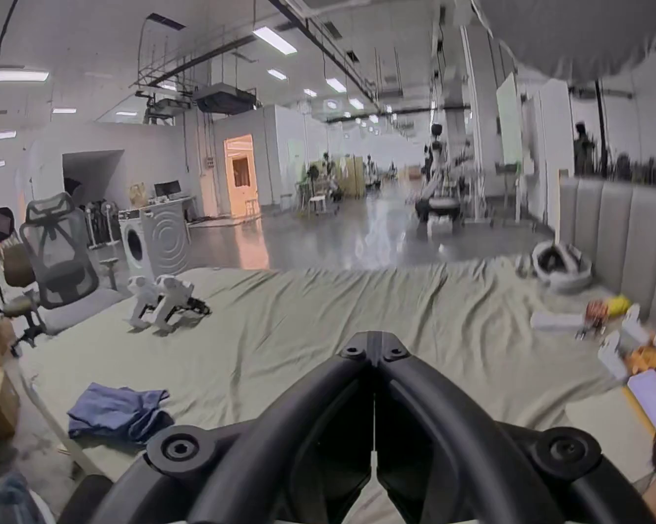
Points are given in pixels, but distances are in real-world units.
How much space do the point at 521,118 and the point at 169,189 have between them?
322.04 inches

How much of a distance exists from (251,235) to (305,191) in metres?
2.341

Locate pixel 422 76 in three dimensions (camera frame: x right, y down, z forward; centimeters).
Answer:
(257.7, -530.3, 648.5)

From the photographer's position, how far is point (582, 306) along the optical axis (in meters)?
0.585

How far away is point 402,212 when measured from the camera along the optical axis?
527.3 centimetres

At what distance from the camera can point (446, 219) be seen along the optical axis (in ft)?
11.106

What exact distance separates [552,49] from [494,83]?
5406 millimetres

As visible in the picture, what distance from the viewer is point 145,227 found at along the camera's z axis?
242.8cm

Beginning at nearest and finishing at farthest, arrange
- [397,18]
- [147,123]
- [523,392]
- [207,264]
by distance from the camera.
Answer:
[523,392] < [207,264] < [397,18] < [147,123]

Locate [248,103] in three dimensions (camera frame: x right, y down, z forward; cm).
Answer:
(-237.7, -428.0, 681.5)

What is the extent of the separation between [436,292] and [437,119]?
725.2cm

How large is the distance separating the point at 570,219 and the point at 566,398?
79.3 cm

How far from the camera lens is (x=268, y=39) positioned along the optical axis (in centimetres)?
369.8

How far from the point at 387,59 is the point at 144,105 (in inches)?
284.41

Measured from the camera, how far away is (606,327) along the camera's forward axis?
46.6 cm

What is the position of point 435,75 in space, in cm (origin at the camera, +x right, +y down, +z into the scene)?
(288.4, -518.0, 616.7)

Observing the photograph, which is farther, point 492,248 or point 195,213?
point 195,213

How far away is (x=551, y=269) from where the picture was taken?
0.770 meters

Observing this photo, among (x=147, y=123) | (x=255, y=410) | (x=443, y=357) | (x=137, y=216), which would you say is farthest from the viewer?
(x=147, y=123)

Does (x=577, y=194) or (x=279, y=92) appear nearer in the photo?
(x=577, y=194)

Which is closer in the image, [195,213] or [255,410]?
[255,410]

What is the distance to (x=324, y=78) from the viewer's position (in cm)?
685.6

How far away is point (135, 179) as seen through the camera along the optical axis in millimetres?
6056
